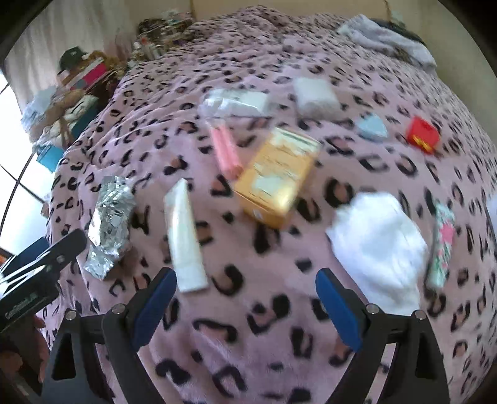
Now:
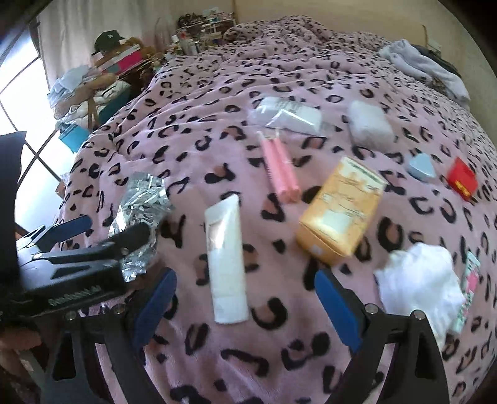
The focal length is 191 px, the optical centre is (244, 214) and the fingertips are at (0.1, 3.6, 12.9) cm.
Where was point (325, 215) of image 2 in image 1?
[258, 182]
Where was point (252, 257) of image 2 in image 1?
[207, 231]
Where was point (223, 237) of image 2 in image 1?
[177, 216]
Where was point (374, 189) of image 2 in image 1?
[305, 152]
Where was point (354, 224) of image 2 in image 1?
[286, 185]
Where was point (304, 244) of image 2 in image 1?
[249, 212]
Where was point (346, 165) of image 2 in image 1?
[277, 135]
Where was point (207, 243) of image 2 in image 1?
[166, 224]
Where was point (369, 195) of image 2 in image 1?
[300, 158]
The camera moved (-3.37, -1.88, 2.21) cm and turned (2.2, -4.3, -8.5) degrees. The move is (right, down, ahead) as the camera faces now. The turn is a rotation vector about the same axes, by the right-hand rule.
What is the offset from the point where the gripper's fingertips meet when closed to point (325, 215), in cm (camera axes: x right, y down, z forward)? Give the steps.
Match in image 1: (258, 182)
Lens distortion: too large to triangulate
Depth by eye ≈ 13.0 cm
Right of the camera ≈ 5.9 cm
Down from the camera ≈ 0.1 cm
From the fingertips = (right, down, depth) − fingertips = (5.9, 0.1, 13.0) − (0.1, 3.6, 12.9) = (5.8, -3.5, 0.1) cm
Is that point where the fingertips would close? no
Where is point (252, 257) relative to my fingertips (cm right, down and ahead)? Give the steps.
Match in image 1: (207, 231)
Lens distortion: small
Without the rotation = (207, 231) rotated by (-2.2, 4.3, 8.5) degrees = (219, 234)
Disparity in x = 219 − 252 = -33 px
Pixels from centre = 219 − 244 = -25 px
Depth = (focal length × move right − pixels from centre × move ahead) ÷ disparity = (191 × (-3.37) − (-25) × 2.21) ÷ (-33) = (-643.67 − (-55.25)) ÷ (-33) = -588.42 ÷ (-33) = 17.8 cm
Right of the camera = (x − centre x) × depth ÷ focal length = (252 − 244) × 17.8 ÷ 191 = 0.7 cm
Down from the camera = (y − centre y) × depth ÷ focal length = (257 − 214) × 17.8 ÷ 191 = 4.0 cm
From the fingertips = (right, down, depth) − fingertips = (0.7, 4.0, 17.8) − (0.1, 3.6, 12.9) = (0.6, 0.4, 4.9) cm
Is that point where the fingertips would close? no
